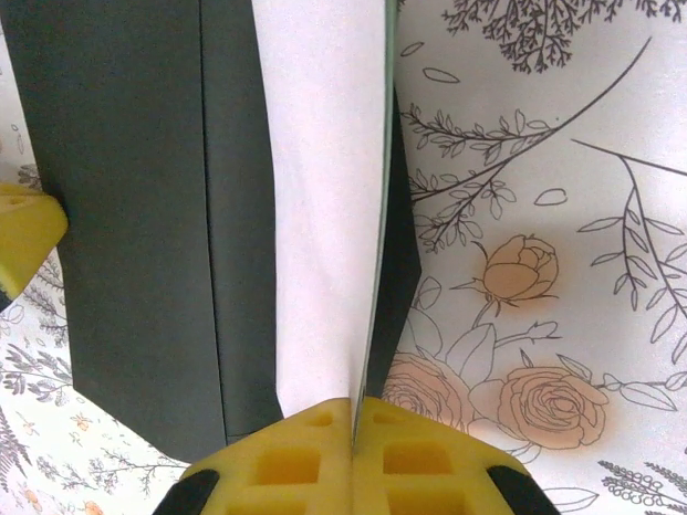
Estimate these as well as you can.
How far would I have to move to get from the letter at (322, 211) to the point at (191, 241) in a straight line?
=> 2.3 inches
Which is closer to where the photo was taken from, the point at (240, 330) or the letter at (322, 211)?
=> The letter at (322, 211)
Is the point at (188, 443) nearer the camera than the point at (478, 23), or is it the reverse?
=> The point at (478, 23)
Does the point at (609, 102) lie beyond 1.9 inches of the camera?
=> Yes
